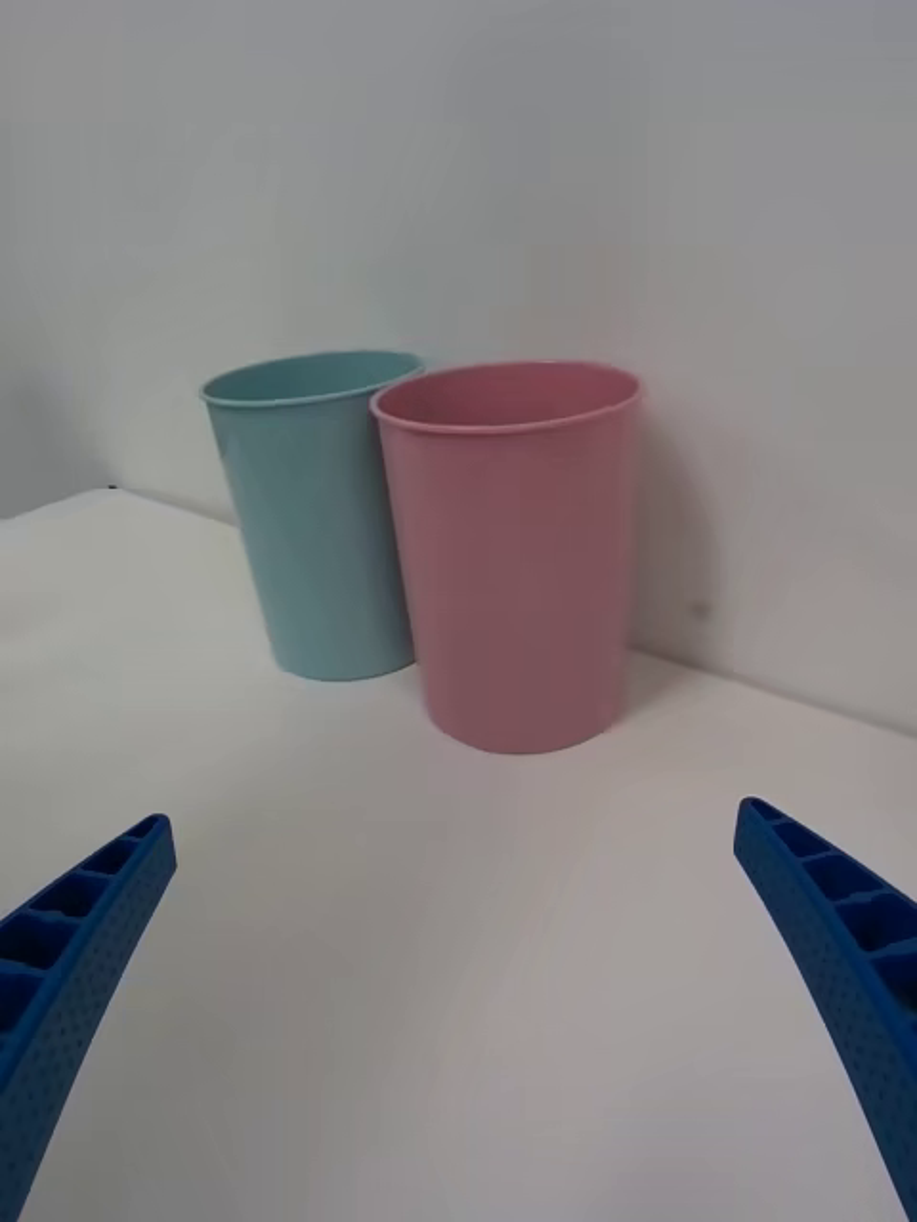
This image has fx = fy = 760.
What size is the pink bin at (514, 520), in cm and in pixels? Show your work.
Physical size ≈ 26.2 cm
Opposite edges: (505, 365), (505, 751)
Size in pixels = 751 - 365 = 386 px
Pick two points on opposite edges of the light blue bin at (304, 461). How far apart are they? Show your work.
Physical size ≈ 25.9 cm
Opposite edges: (311, 356), (311, 676)
Size in pixels = 676 - 356 = 320 px
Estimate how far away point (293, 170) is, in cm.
59.5
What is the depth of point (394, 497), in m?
0.46
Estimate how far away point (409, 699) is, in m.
0.56
